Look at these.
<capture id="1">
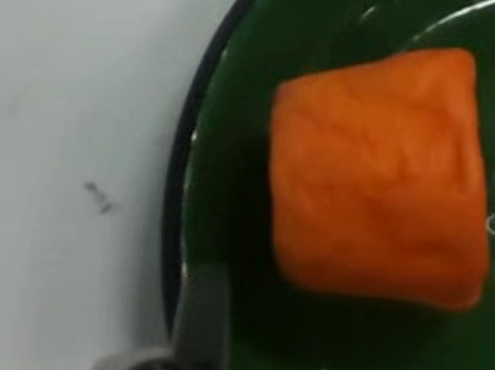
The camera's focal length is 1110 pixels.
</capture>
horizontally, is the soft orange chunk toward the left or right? Right
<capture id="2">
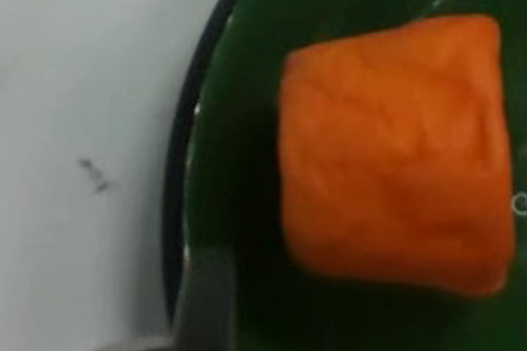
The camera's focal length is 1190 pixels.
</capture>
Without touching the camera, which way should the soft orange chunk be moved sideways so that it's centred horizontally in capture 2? Left
